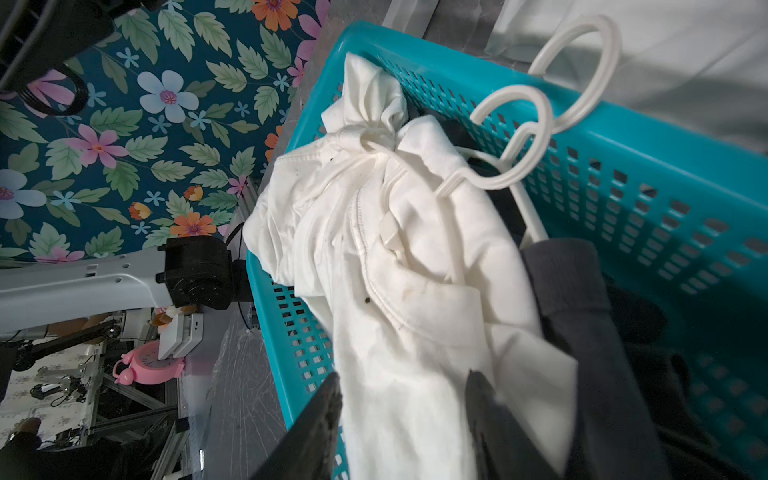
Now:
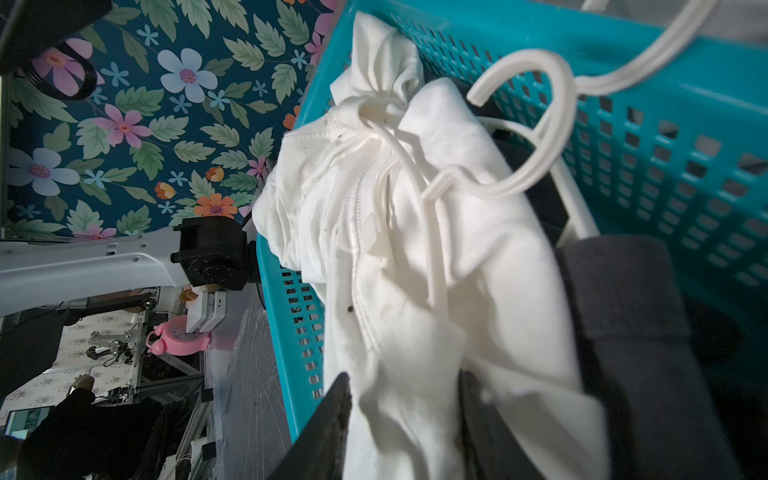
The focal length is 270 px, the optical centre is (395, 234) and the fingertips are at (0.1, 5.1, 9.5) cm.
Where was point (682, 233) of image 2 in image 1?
[618, 240]
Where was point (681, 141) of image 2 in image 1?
[604, 172]
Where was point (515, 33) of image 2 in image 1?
[481, 83]
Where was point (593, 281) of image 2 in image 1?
[543, 272]
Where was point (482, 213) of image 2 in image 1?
[468, 225]
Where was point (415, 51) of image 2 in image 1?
[399, 86]
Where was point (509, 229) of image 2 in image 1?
[487, 238]
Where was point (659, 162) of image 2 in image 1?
[593, 186]
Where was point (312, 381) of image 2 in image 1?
[309, 389]
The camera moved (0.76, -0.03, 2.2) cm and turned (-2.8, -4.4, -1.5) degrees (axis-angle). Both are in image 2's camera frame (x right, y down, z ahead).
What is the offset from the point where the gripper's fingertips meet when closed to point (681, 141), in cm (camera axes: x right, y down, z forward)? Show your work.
Same point in image 1: (604, 172)
Lens distortion: small
Corrected for the turn = (604, 172) rotated by (2.8, 4.4, 1.5) degrees = (644, 160)
Disparity in x = 644 − 681 = -37 px
Pixels from centre = 644 − 395 = 249 px
Depth = (focal length × move right − pixels from centre × move ahead) ÷ disparity = (270 × 0.76 − 249 × 2.2) ÷ (-37) = (205.2 − 547.8) ÷ (-37) = -342.6 ÷ (-37) = 9.3 cm
Right of the camera ≈ 9.8 cm
Down from the camera ≈ -3.0 cm
Offset = (right, down, depth) − fingertips = (9.8, -3.0, 9.3) − (0.1, 5.1, 9.5) = (9.7, -8.1, -0.2) cm
Between the fingers? no
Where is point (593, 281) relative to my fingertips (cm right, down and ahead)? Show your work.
Same point in image 1: (543, 272)
Lens distortion: small
Corrected for the turn = (543, 272) rotated by (2.8, 4.4, 1.5) degrees = (569, 264)
Disparity in x = 569 − 593 = -24 px
Pixels from centre = 569 − 395 = 174 px
Depth = (focal length × move right − pixels from centre × move ahead) ÷ disparity = (270 × 0.76 − 174 × 2.2) ÷ (-24) = (205.2 − 382.8) ÷ (-24) = -177.6 ÷ (-24) = 7.4 cm
Right of the camera = (x − centre x) × depth ÷ focal length = (593 − 395) × 7.4 ÷ 270 = 5.4 cm
Down from the camera = (y − centre y) × depth ÷ focal length = (281 − 234) × 7.4 ÷ 270 = 1.3 cm
Offset = (right, down, depth) − fingertips = (5.4, 1.3, 7.4) − (0.1, 5.1, 9.5) = (5.3, -3.8, -2.1) cm
Between the fingers? no
